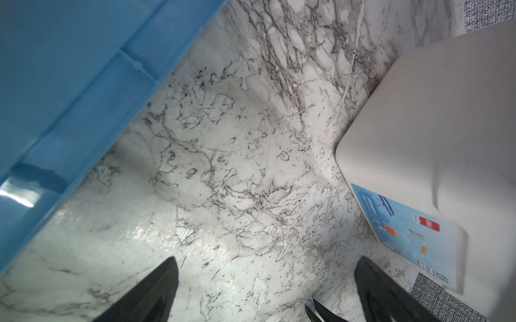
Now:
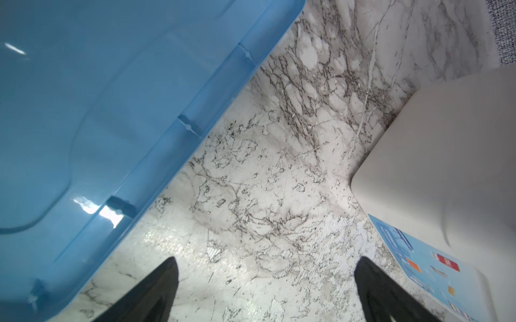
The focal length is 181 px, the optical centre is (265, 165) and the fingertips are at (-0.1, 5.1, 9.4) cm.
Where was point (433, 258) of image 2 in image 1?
[414, 221]
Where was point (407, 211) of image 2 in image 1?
[396, 175]
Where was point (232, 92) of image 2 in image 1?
[199, 24]
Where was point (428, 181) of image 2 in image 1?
[419, 143]
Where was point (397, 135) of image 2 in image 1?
[383, 99]
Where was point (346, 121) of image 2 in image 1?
[332, 83]
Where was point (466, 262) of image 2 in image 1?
[449, 221]
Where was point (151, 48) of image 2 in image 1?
out of view
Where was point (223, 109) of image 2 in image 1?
[188, 45]
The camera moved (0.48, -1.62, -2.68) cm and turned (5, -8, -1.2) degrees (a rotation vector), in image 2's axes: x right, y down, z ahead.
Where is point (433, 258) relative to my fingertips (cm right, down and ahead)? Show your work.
Same point in image 1: (414, 221)
Lens distortion: small
Corrected for the turn = (414, 221) rotated by (-5, 8, 1.2) degrees = (467, 253)
Shift in x = 467 - 433 = 34 px
Pixels from centre = 467 - 265 = 202 px
Depth = (focal length * move right - pixels from centre * move ahead) / shift = (181 * 0.48 - 202 * (-2.68)) / 34 = (86.88 - (-541.36)) / 34 = 628.24 / 34 = 18.5 cm
Right of the camera ≈ 17.3 cm
Down from the camera ≈ 8.9 cm
Offset = (right, down, depth) - fingertips = (17.3, 8.9, 18.5) - (-0.1, 5.1, 9.4) = (17.4, 3.8, 9.1) cm
Would the fingertips close on that exact spot? no
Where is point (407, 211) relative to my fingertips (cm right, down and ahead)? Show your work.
Same point in image 1: (396, 175)
Lens distortion: small
Corrected for the turn = (396, 175) rotated by (-5, 8, 1.2) degrees = (440, 197)
Shift in x = 440 - 407 = 33 px
Pixels from centre = 440 - 265 = 175 px
Depth = (focal length * move right - pixels from centre * move ahead) / shift = (181 * 0.48 - 175 * (-2.68)) / 33 = (86.88 - (-469)) / 33 = 555.88 / 33 = 16.8 cm
Right of the camera ≈ 13.2 cm
Down from the camera ≈ 4.0 cm
Offset = (right, down, depth) - fingertips = (13.2, 4.0, 16.8) - (-0.1, 5.1, 9.4) = (13.3, -1.1, 7.4) cm
Would the fingertips close on that exact spot? no
